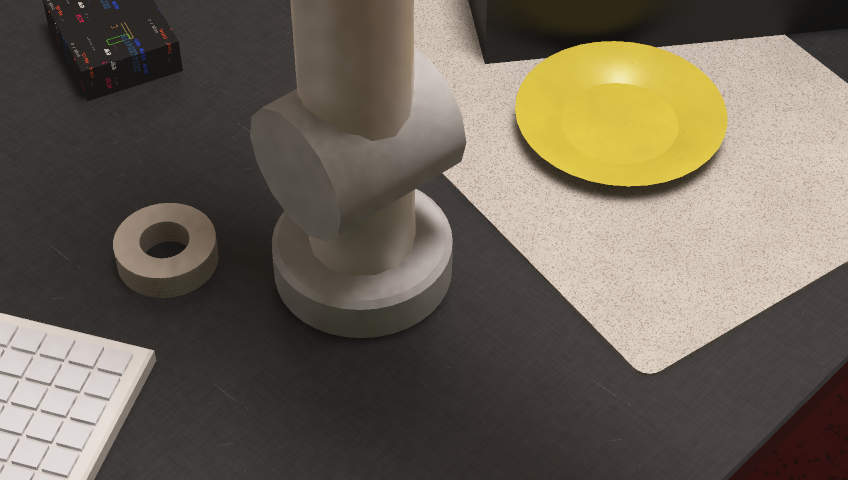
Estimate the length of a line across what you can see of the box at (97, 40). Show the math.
Real size ≈ 7.7 cm
Opposite edges: (61, 52), (164, 19)
Apparent size = √((164 − 61)² + (52 − 19)²) = 108 px
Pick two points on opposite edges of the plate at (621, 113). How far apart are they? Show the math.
Real size ≈ 14.5 cm
Opposite edges: (516, 113), (726, 113)
Apparent size = 726 − 516 = 210 px
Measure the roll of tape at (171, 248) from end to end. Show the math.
Real size ≈ 6.5 cm
Opposite edges: (115, 258), (216, 241)
Apparent size = √((216 − 115)² + (258 − 241)²) = 102 px
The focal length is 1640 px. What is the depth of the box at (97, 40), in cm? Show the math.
Distance from the camera = focal length × real size / apparent size = 1640 × 7.7 / 108 = 116.9 cm
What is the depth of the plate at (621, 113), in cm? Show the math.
Distance from the camera = focal length × real size / apparent size = 1640 × 14.5 / 210 = 113.2 cm
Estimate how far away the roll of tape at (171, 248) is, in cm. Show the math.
Distance from the camera = focal length × real size / apparent size = 1640 × 6.5 / 102 = 104.5 cm
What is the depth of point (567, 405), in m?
0.981
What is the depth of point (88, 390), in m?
0.967
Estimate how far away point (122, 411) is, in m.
0.963
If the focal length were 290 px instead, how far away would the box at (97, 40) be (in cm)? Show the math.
Distance from the camera = focal length × real size / apparent size = 290 × 7.7 / 108 = 20.7 cm
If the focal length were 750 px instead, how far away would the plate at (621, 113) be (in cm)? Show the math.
Distance from the camera = focal length × real size / apparent size = 750 × 14.5 / 210 = 51.8 cm
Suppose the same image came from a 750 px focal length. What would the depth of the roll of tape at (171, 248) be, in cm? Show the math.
Distance from the camera = focal length × real size / apparent size = 750 × 6.5 / 102 = 47.8 cm
